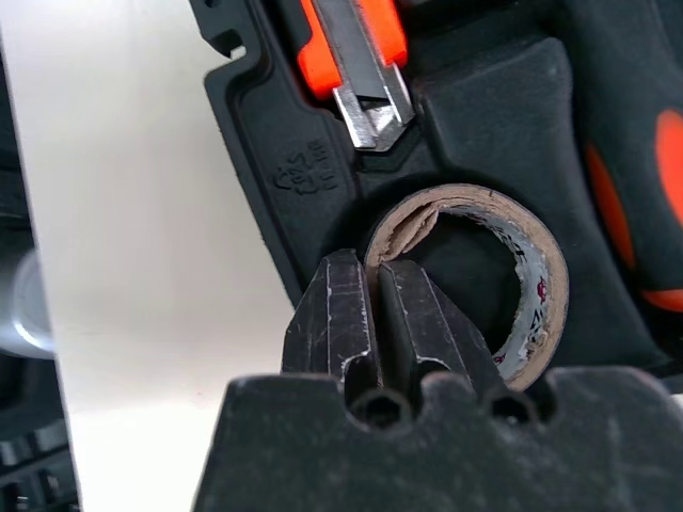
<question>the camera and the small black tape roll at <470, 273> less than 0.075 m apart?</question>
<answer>no</answer>
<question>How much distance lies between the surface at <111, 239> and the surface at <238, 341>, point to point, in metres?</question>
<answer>roughly 0.056 m</answer>
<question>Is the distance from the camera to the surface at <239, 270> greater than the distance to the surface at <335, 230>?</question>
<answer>yes</answer>
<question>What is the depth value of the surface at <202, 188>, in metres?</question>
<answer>roughly 0.133 m</answer>
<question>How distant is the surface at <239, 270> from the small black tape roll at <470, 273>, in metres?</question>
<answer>roughly 0.068 m</answer>
